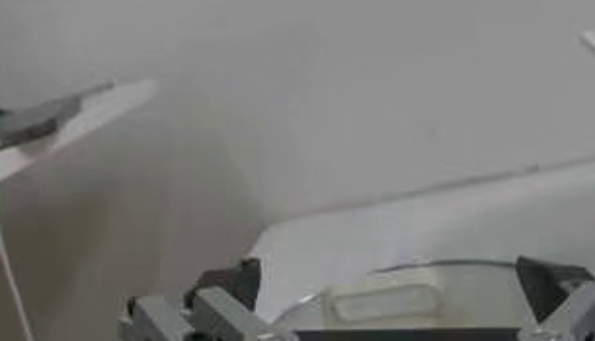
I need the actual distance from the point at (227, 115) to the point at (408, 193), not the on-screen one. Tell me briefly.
roughly 23.9 centimetres
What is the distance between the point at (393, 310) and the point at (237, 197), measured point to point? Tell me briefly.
Approximately 41.7 centimetres.
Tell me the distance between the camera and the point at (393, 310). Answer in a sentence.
It's 43.5 centimetres away.
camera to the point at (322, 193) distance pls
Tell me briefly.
Roughly 79.4 centimetres.
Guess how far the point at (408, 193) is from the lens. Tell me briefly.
Approximately 76.5 centimetres.
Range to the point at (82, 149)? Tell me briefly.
Around 85.7 centimetres.
